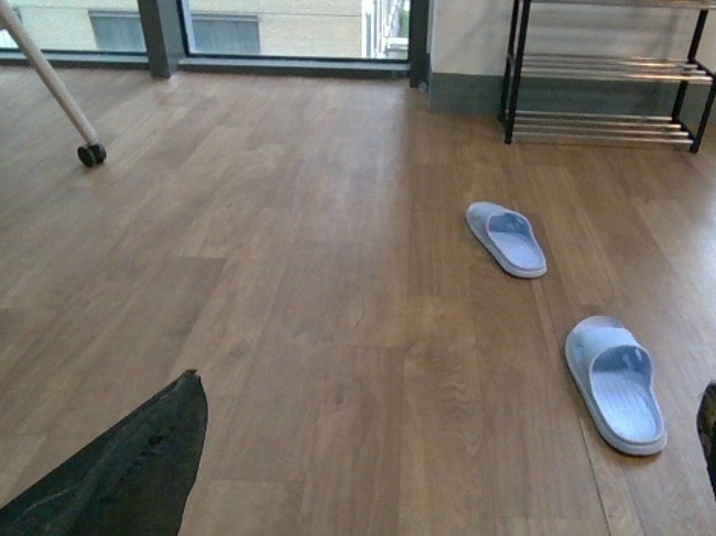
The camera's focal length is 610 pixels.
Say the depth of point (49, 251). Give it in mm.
1132 mm.
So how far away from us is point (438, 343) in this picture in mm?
888 mm.
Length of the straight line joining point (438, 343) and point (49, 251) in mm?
735 mm.
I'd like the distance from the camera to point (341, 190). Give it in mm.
1327 mm.
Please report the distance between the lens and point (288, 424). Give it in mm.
763 mm.
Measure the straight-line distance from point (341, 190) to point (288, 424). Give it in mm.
673 mm.
